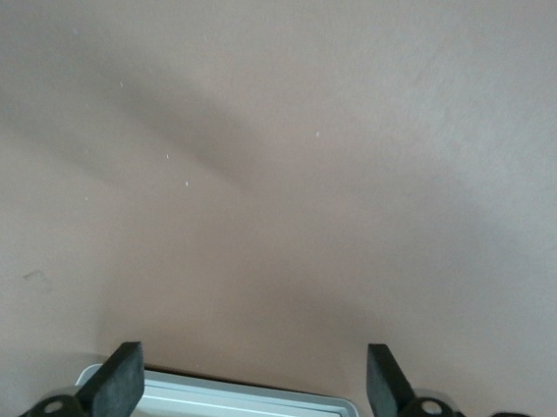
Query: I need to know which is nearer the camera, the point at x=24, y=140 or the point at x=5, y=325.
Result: The point at x=24, y=140 is closer to the camera.
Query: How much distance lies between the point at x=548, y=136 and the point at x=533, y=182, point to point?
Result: About 0.037 meters apart.
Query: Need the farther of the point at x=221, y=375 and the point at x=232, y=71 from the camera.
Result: Looks like the point at x=221, y=375.
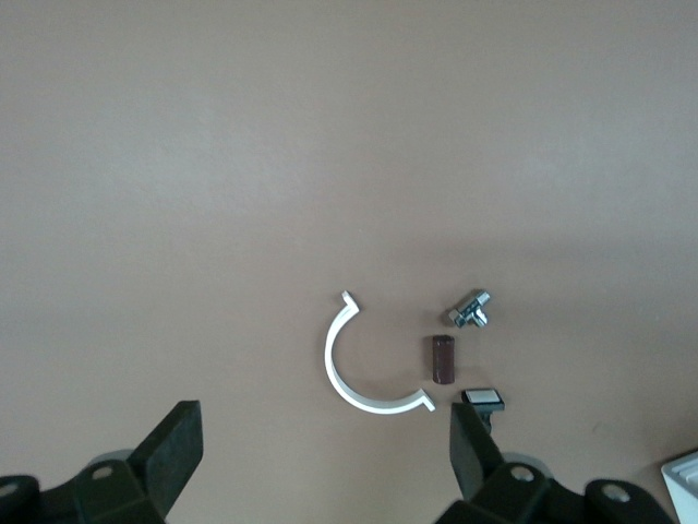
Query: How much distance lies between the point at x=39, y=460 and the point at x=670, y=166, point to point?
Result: About 0.955 meters apart.
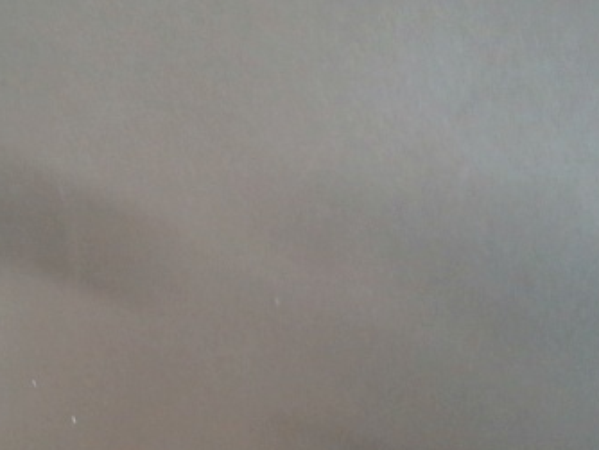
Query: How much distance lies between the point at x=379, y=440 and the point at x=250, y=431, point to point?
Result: About 0.062 meters apart.
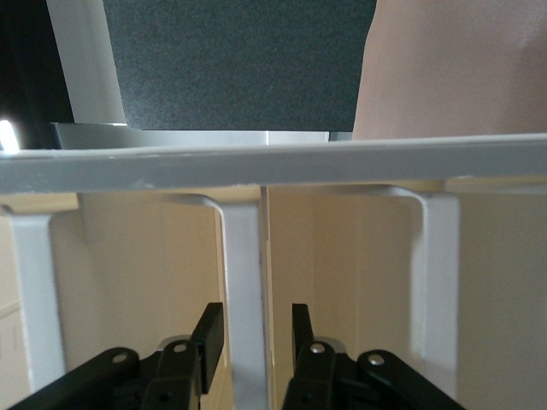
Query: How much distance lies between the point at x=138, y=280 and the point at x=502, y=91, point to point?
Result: About 0.245 meters apart.
